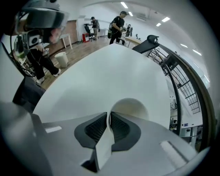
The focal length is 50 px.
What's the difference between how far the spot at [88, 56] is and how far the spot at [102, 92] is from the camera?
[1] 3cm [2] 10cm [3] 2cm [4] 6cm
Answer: 2
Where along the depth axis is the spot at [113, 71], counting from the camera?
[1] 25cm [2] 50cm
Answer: 1
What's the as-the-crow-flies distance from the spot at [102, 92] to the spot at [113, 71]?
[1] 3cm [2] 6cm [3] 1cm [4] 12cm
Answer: 4
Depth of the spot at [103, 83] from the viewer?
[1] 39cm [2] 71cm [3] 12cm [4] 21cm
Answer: 4
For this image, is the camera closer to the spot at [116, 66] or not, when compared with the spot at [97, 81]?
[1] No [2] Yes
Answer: 1
